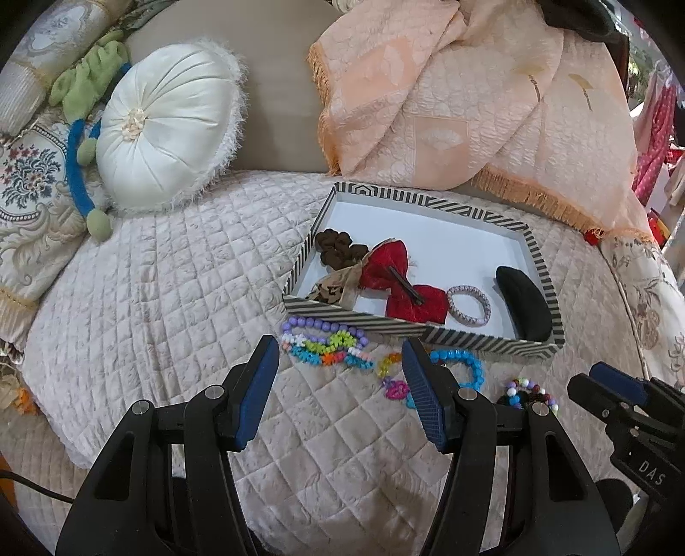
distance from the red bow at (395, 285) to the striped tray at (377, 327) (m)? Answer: 0.051 meters
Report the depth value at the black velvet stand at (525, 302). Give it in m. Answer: 0.261 meters
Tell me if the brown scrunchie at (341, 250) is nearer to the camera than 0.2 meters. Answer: no
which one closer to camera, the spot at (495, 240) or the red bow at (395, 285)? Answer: the red bow at (395, 285)
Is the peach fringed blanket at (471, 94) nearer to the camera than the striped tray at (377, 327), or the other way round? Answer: the striped tray
